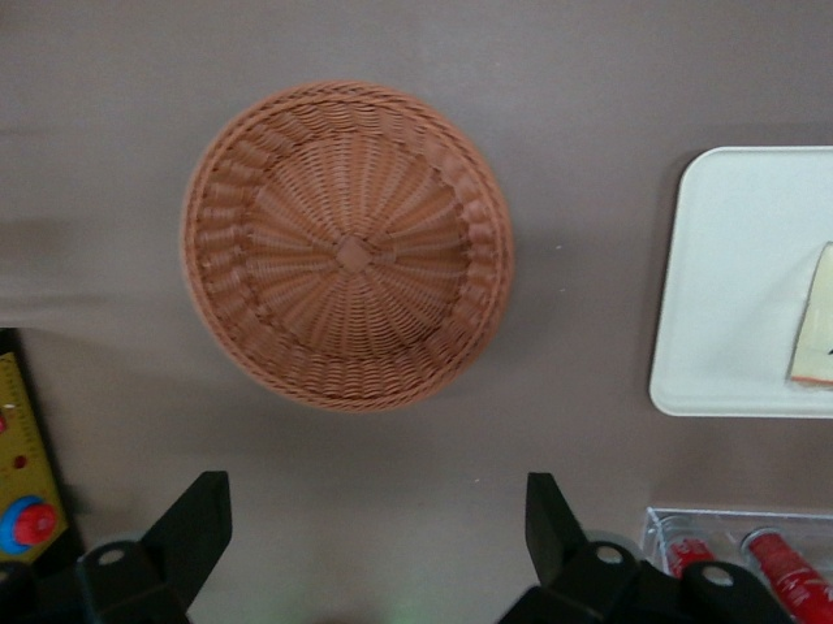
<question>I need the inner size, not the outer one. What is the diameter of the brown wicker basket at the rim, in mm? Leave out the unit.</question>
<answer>273</answer>
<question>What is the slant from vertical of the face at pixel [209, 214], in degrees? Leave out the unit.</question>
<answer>33</answer>
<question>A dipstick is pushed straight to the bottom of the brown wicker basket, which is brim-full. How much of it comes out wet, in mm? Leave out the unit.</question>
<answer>44</answer>
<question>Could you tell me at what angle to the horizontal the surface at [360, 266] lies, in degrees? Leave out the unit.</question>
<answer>1</answer>
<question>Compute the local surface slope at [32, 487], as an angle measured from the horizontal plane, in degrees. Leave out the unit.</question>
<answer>88</answer>
